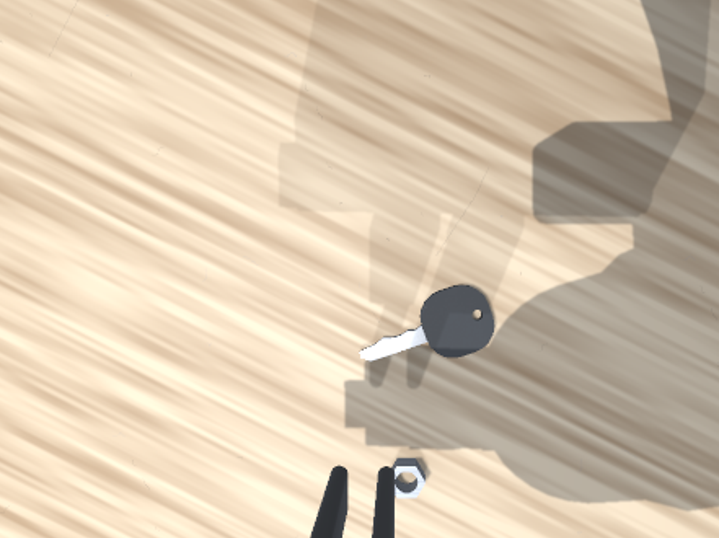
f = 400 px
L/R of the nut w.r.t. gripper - right
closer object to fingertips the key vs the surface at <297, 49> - the key
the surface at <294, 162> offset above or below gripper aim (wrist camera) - up: 0.106 m
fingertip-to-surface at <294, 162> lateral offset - left: 0.029 m
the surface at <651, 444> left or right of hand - right
